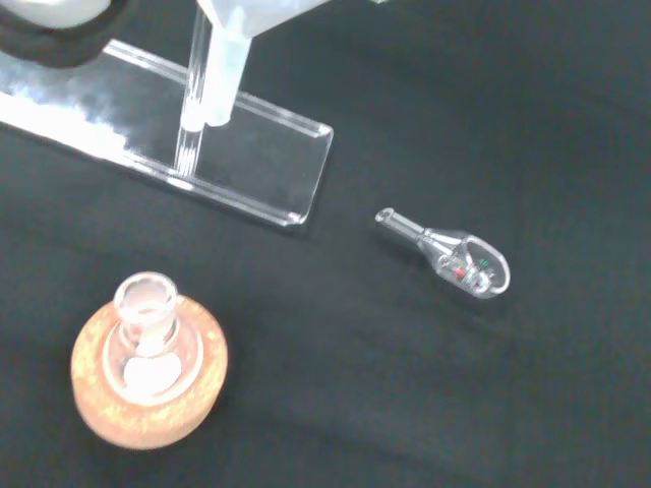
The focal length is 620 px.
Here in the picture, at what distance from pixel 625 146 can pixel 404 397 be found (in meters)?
0.368

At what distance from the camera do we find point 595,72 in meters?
0.654

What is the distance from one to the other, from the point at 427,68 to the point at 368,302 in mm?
260

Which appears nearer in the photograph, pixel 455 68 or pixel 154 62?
pixel 154 62

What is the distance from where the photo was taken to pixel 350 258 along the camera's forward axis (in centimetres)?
43.8

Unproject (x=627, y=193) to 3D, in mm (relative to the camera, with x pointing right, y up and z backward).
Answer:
(269, 46, -566)

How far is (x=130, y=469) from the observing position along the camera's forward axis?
1.074 ft

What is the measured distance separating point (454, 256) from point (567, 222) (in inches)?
5.22

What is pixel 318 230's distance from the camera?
44.2 cm

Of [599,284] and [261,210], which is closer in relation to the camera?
[261,210]

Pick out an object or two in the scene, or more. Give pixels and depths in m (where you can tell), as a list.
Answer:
- cork ring [148,427]
- stand [193,90]: 0.418 m
- scoop [453,260]: 0.451 m

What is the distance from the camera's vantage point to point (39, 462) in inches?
12.46

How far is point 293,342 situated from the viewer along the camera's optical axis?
39.1cm

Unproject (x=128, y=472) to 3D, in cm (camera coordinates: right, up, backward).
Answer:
(-10.4, -11.9, -32.6)

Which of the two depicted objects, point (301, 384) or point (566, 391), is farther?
point (566, 391)

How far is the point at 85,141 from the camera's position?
16.64 inches

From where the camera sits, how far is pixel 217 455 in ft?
1.126

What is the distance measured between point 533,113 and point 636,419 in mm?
288
